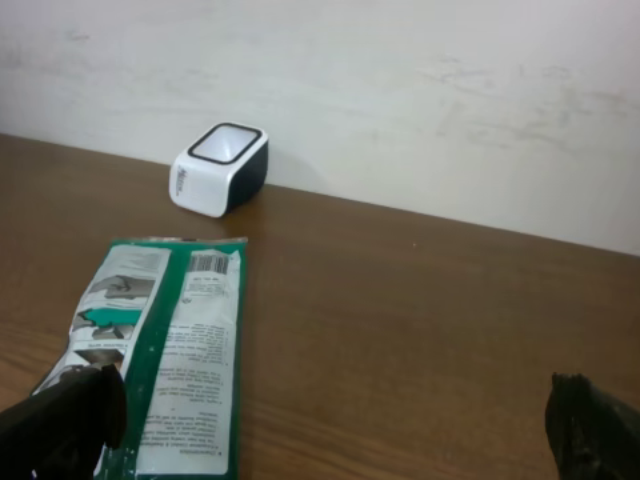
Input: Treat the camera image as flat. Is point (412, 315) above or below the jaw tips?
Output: Above
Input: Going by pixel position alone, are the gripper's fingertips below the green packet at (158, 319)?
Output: Yes
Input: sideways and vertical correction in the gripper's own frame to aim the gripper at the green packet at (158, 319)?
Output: Left: 13.1 cm, down: 12.6 cm
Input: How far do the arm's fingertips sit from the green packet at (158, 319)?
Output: Around 27.6 cm
